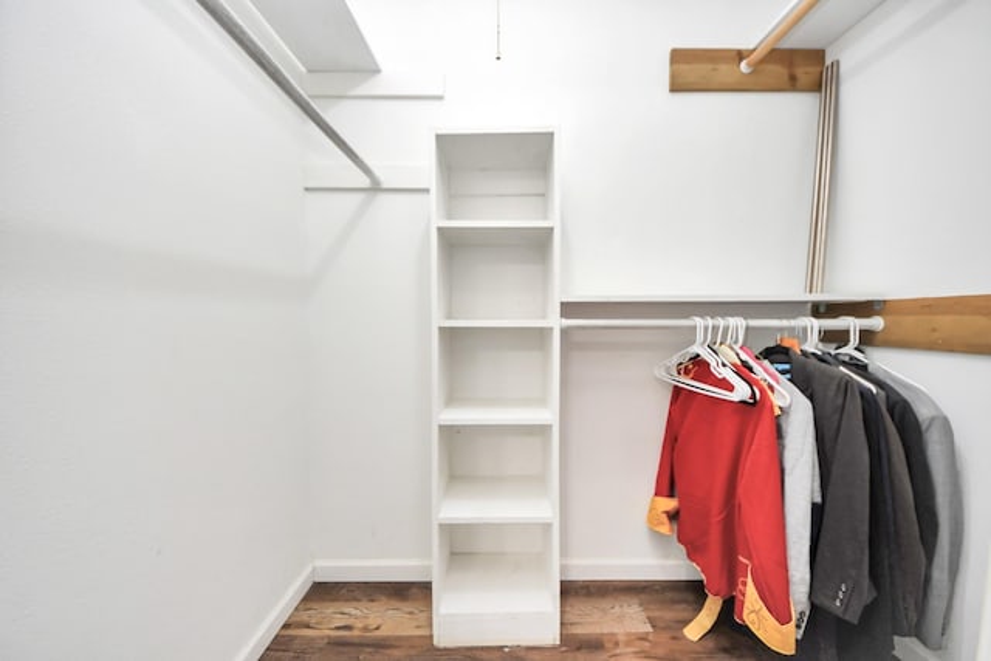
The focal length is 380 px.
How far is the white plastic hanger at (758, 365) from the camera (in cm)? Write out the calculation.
Edge pixels: (731, 319), (788, 407)
Real size ≈ 34.9 cm
Size in pixels = sqrt((788 - 731)^2 + (407 - 319)^2) = 105 px
Depth = focal length * real size / size in pixels = 380 * 34.9 / 105 = 126.3 cm
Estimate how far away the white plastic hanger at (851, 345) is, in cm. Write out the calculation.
Edge pixels: (853, 317), (876, 396)
Real size ≈ 29.1 cm
Size in pixels = sqrt((876 - 853)^2 + (396 - 317)^2) = 82 px
Depth = focal length * real size / size in pixels = 380 * 29.1 / 82 = 134.9 cm
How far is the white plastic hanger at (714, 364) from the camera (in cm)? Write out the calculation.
Edge pixels: (657, 375), (746, 321)
Real size ≈ 37.0 cm
Size in pixels = sqrt((746 - 657)^2 + (375 - 321)^2) = 104 px
Depth = focal length * real size / size in pixels = 380 * 37.0 / 104 = 135.2 cm
